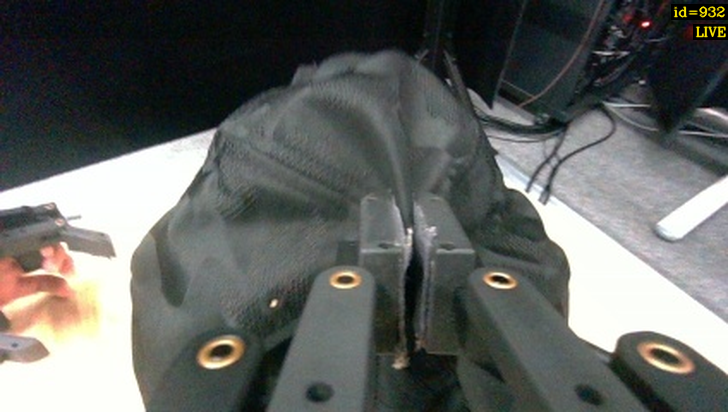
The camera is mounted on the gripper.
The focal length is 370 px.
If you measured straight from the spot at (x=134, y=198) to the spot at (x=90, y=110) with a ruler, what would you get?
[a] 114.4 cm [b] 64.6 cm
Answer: b
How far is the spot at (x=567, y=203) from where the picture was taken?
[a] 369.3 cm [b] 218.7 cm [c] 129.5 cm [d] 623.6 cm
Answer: c
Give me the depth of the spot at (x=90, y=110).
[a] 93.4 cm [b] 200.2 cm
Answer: a
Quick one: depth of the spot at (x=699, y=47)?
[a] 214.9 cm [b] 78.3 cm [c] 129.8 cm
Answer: c
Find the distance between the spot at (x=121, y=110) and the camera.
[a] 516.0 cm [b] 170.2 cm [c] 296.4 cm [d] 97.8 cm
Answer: d
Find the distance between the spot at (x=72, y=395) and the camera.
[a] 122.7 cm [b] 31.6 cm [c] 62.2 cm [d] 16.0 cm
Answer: b
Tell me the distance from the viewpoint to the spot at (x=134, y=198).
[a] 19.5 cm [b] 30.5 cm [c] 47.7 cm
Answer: c
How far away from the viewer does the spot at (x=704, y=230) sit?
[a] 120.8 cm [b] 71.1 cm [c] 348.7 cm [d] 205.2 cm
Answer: a
